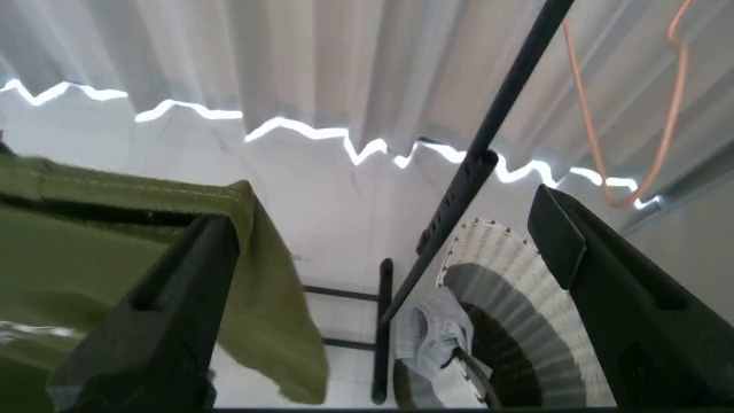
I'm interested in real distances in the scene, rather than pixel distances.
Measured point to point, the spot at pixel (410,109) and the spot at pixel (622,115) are 0.7 meters apart.
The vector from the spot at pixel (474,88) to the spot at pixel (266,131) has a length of 0.8 meters.
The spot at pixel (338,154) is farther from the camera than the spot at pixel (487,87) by 0.2 meters.
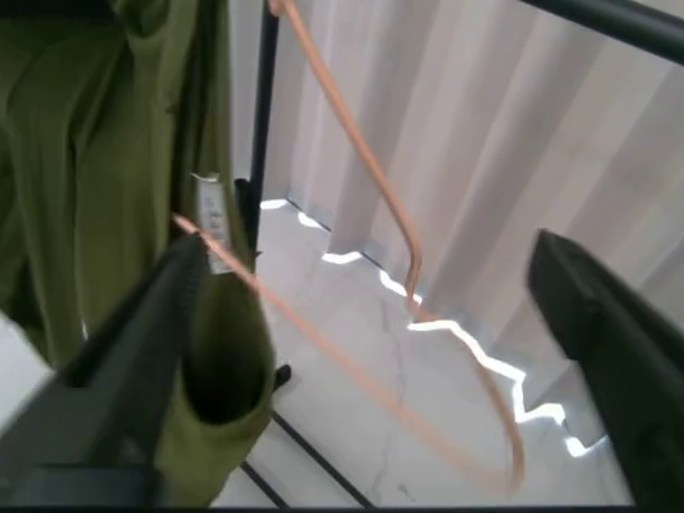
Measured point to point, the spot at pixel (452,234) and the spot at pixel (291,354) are 0.6 meters apart.
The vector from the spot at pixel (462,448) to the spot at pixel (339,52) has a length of 1.2 meters.
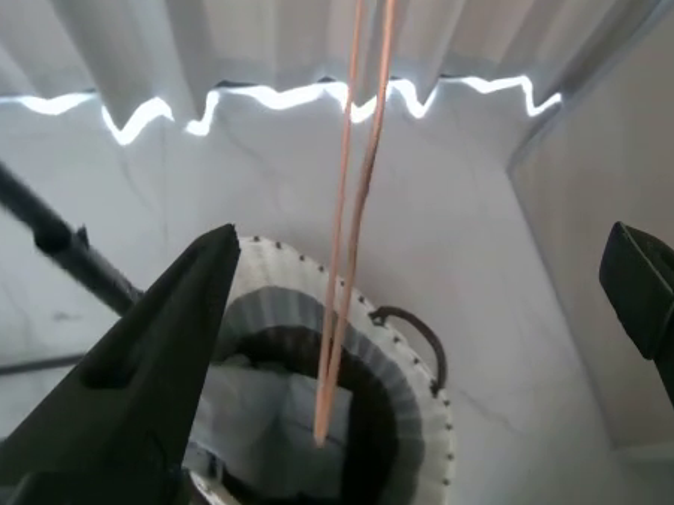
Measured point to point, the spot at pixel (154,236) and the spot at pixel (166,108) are 0.4 meters apart.
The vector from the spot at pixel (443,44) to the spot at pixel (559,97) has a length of 0.4 meters.
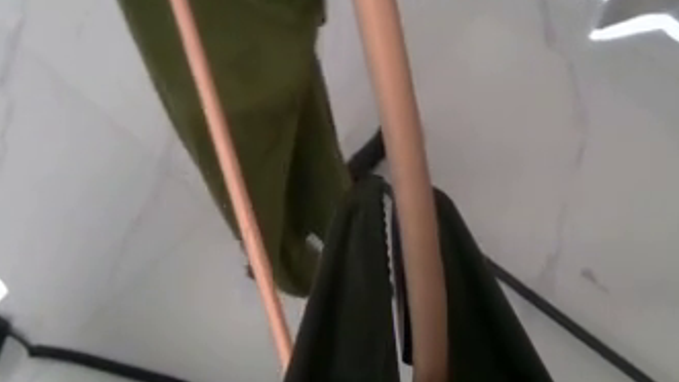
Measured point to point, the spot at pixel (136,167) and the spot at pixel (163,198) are 0.1 meters apart.
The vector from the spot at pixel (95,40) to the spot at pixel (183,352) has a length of 0.7 meters.
